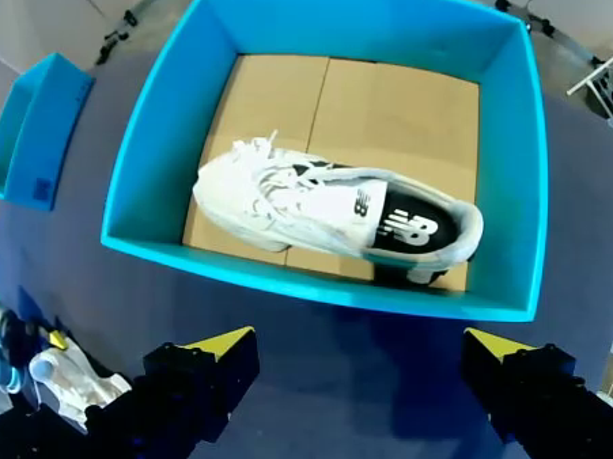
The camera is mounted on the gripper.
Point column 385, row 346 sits 12 in from the camera.
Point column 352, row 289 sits 8 in from the camera.
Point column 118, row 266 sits 15 in from the camera.
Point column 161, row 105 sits 10 in from the camera.
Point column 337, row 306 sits 12 in from the camera.
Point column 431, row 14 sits 9 in from the camera.
